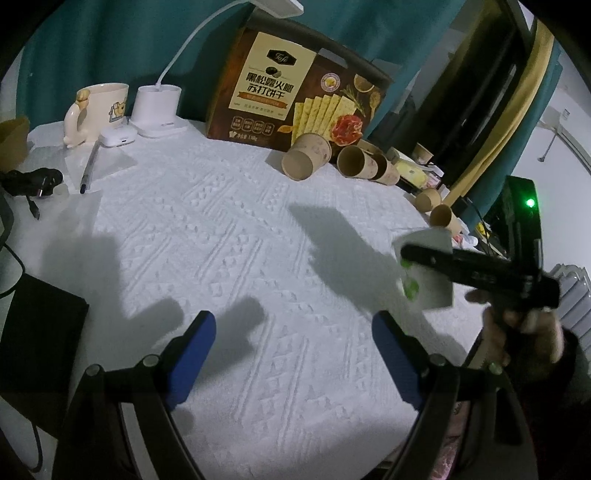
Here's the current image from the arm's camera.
The depth of the spot at <457, 210> is 624 millimeters.
The depth of the spot at <252, 192> is 285 millimeters.
The depth of the spot at <294, 90> is 329 millimeters.
The depth of the spot at <252, 322> is 169 millimeters.
